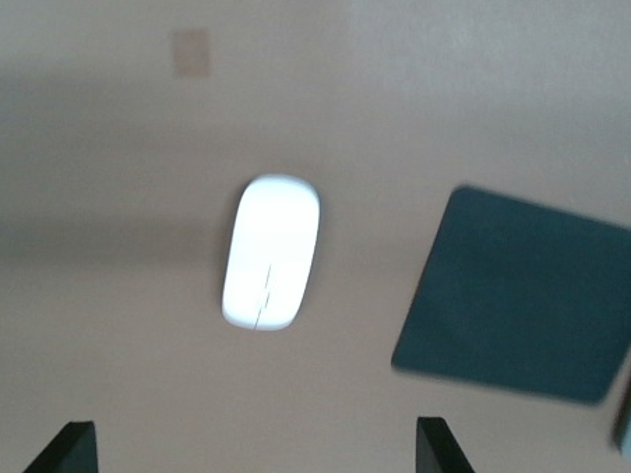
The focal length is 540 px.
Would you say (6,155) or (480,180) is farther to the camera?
(480,180)

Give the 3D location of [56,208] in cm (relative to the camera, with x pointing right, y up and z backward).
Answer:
(-17.9, 1.9, -36.4)

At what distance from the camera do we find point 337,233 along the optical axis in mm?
403

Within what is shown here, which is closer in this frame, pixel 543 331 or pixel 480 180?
pixel 480 180

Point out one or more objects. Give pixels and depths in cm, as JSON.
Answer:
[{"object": "mouse", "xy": [271, 251], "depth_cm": 38.6}]

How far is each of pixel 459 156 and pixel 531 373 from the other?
205mm

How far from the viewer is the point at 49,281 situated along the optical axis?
0.380 m

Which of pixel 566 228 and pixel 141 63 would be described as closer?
pixel 141 63

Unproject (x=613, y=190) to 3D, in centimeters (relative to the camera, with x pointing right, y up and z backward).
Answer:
(23.1, 3.6, -42.6)

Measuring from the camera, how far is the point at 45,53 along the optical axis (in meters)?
0.331

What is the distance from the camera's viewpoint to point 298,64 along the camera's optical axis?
0.359 meters

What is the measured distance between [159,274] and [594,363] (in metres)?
0.373

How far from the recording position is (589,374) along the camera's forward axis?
1.576 ft

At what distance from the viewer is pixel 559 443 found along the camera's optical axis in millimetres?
502

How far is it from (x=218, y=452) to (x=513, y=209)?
12.12 inches

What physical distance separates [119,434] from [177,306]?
123 millimetres

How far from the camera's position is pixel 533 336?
1.503 feet

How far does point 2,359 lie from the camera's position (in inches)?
15.51
